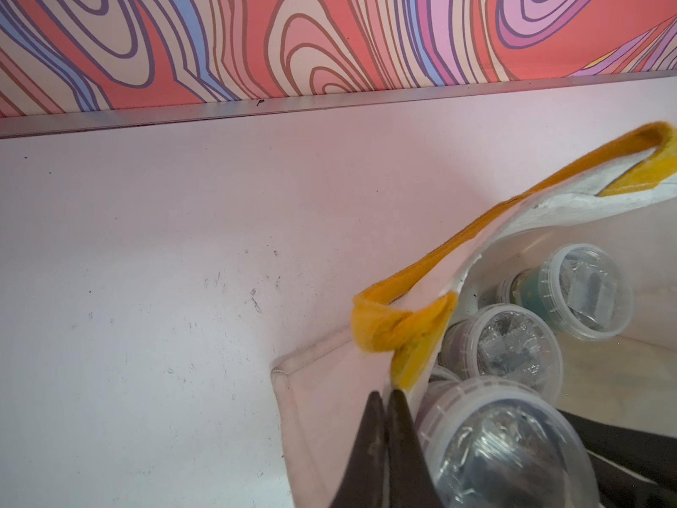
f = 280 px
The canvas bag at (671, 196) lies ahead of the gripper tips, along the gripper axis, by 11.0 centimeters.
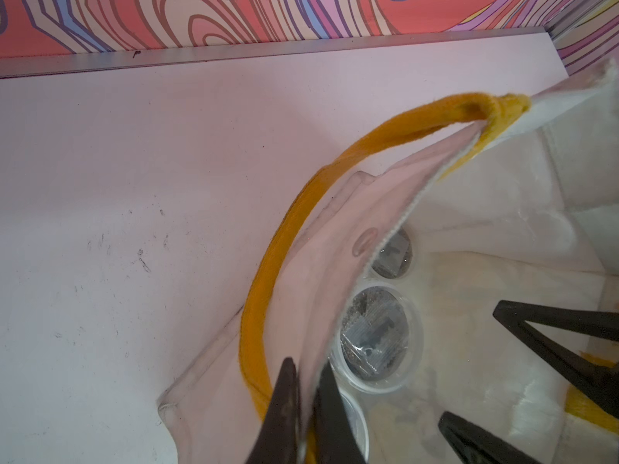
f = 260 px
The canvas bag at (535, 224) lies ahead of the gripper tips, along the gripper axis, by 11.4 centimeters.
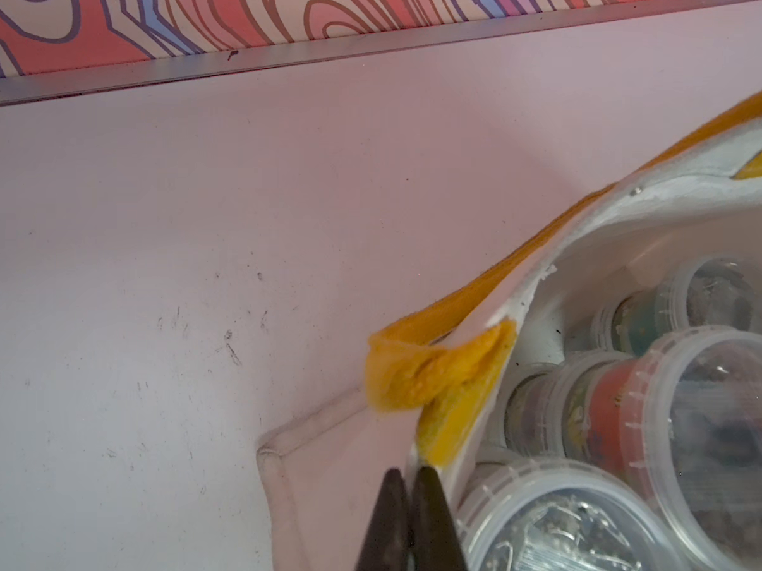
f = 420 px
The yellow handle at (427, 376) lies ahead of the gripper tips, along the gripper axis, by 0.9 centimeters.
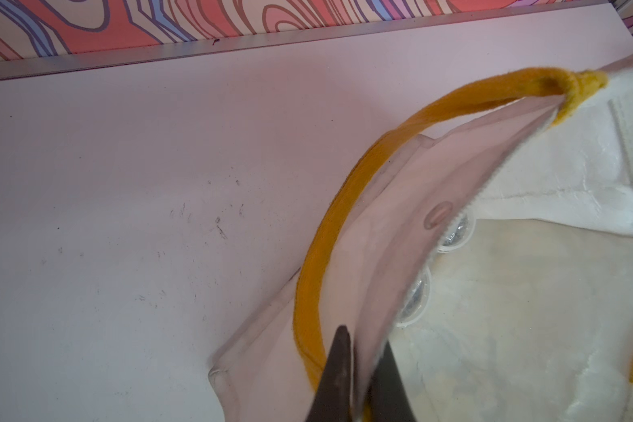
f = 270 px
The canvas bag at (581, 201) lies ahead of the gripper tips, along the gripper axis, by 11.9 centimeters.
